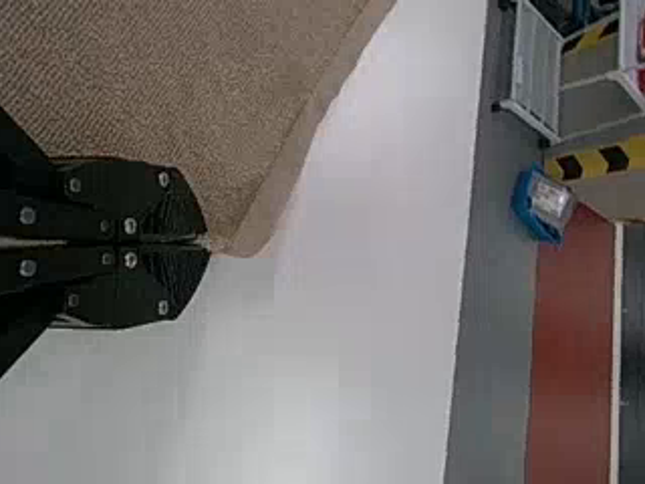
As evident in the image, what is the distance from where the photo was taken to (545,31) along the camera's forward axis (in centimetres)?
193.2

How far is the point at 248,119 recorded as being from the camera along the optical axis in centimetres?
24.0

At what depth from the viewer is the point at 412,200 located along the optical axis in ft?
1.02

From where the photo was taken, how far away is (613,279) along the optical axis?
239.0 centimetres

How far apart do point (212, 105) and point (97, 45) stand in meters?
0.06

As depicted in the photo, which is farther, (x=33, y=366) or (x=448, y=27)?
(x=448, y=27)

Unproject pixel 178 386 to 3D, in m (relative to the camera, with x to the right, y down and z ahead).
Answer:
(-0.069, 0.069, 0.216)

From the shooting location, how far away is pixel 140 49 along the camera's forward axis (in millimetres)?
209

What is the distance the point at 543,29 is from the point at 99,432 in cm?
231.2

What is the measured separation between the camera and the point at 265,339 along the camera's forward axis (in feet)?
0.79

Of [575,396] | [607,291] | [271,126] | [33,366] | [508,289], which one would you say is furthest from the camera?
[607,291]

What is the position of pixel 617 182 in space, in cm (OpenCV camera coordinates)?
(132.7, -26.8, 186.3)

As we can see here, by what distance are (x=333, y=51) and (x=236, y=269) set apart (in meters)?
0.15

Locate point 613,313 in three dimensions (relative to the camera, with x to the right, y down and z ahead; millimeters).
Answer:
(1651, 406, 2353)

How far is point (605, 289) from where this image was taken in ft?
7.61

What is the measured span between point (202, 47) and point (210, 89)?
0.02 metres

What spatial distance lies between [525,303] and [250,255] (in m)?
1.84

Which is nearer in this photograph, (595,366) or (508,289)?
(508,289)

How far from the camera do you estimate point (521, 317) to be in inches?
70.87

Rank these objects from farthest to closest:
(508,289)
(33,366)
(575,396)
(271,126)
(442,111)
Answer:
(575,396)
(508,289)
(442,111)
(271,126)
(33,366)

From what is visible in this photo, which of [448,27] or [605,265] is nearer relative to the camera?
[448,27]

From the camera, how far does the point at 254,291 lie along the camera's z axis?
240mm
